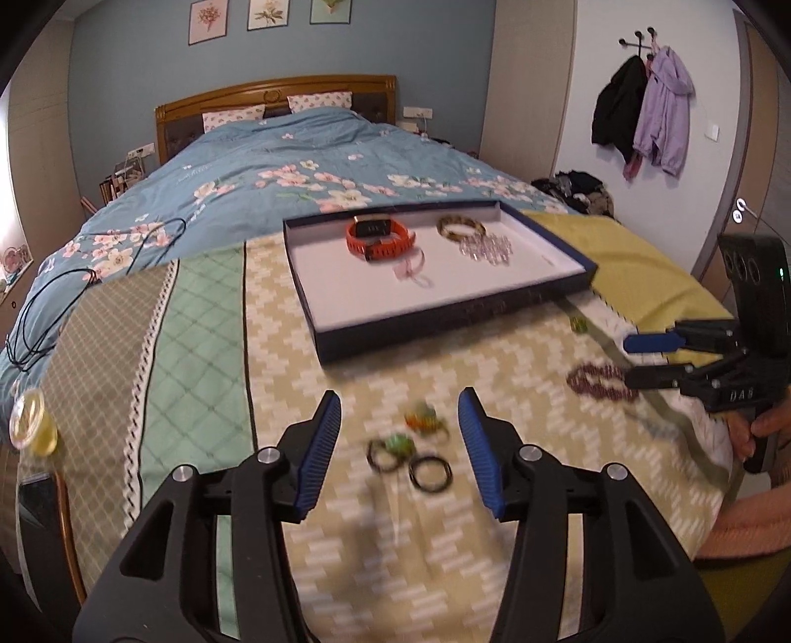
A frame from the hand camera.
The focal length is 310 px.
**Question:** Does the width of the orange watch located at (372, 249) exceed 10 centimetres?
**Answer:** No.

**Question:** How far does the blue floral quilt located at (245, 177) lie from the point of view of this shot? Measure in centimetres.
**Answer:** About 66.4 centimetres.

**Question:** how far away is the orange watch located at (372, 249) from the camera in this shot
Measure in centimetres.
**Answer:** About 28.9 centimetres.

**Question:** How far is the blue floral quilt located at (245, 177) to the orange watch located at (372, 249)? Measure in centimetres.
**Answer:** About 61.1 centimetres.

